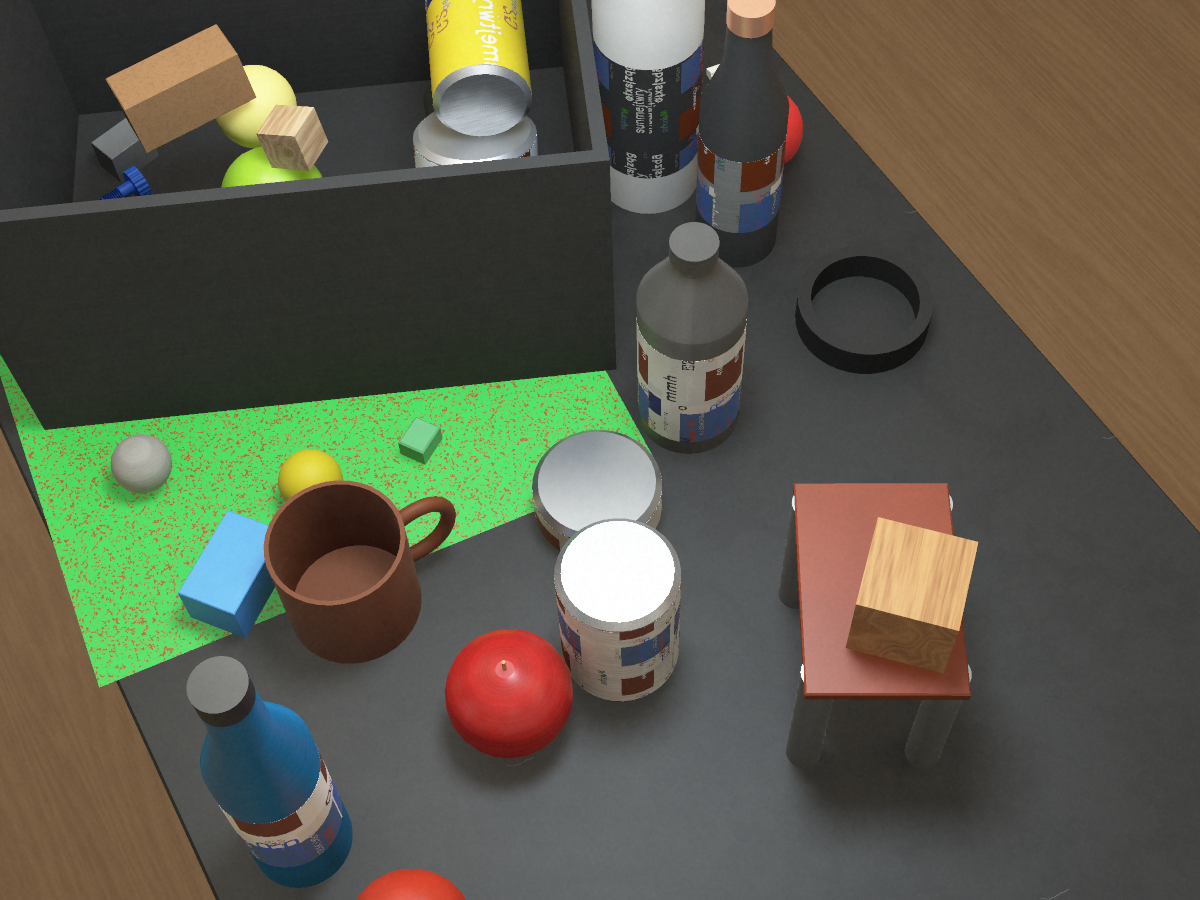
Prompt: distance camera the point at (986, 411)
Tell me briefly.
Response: It's 45.1 in away.

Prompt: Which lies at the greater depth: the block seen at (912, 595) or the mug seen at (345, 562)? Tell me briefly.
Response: The mug is the more distant one.

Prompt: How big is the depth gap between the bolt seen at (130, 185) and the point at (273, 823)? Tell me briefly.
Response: The bolt seen at (130, 185) sits 14.1 in further back.

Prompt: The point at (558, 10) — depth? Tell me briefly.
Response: Somewhere near 50.0 in.

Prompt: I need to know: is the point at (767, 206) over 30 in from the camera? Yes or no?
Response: yes

